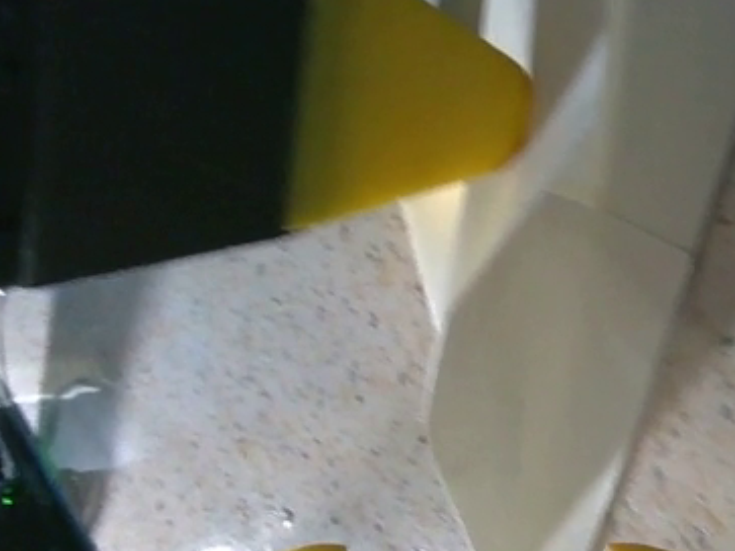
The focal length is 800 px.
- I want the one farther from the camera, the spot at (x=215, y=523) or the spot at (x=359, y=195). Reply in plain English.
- Measured from the camera, the farther of the spot at (x=215, y=523) and the spot at (x=359, y=195) is the spot at (x=215, y=523).
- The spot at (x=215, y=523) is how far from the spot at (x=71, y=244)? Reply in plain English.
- Taking depth into account, the spot at (x=71, y=244) and the spot at (x=215, y=523) are 19.9 cm apart.
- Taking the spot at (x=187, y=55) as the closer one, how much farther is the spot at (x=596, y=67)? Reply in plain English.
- The spot at (x=596, y=67) is more remote from the camera than the spot at (x=187, y=55) by 4.5 cm.
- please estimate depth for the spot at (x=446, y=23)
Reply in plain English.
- Seen from the camera, the spot at (x=446, y=23) lies at a depth of 10.1 cm.
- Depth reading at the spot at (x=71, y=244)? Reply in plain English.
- The camera sees the spot at (x=71, y=244) at a depth of 10.3 cm.
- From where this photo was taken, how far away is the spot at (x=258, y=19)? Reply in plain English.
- The depth of the spot at (x=258, y=19) is 9.4 cm.
